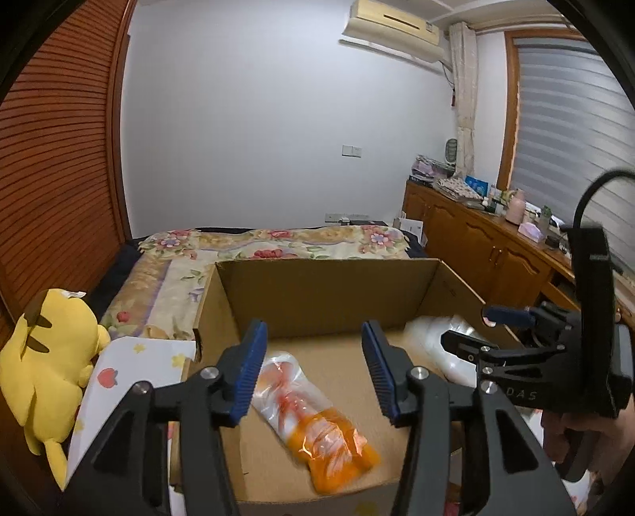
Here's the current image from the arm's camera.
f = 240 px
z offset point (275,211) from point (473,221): 0.6 m
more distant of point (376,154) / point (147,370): Point (376,154)
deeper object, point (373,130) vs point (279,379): Point (373,130)
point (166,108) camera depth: 1.3 m
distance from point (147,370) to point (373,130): 2.1 m
